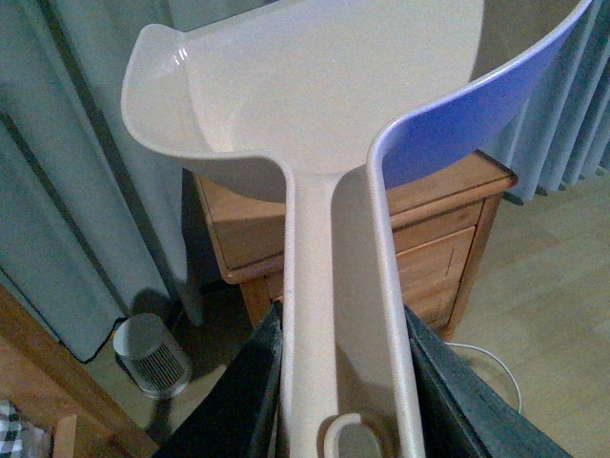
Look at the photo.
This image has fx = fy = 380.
Operator: Which one's further back, the point at x=76, y=401 or the dustpan at x=315, y=86?
Robot: The point at x=76, y=401.
Operator: how far the dustpan at x=315, y=86 from the point at x=53, y=116
(in cm)
Robot: About 61.1cm.
Operator: what is distance of the point at x=554, y=391 to the camera
(in cm)
Robot: About 80.9cm.
Operator: Does the camera see the point at x=529, y=233 at a greater distance than the point at x=196, y=131? Reply YES or NO.
Robot: YES.
Operator: Next: the point at x=249, y=237 or the point at x=53, y=116, which is closer to the camera?
Robot: The point at x=249, y=237.
Operator: does the point at x=20, y=212 sit further than 50cm away from the lens
Reply YES or NO.
Robot: YES.
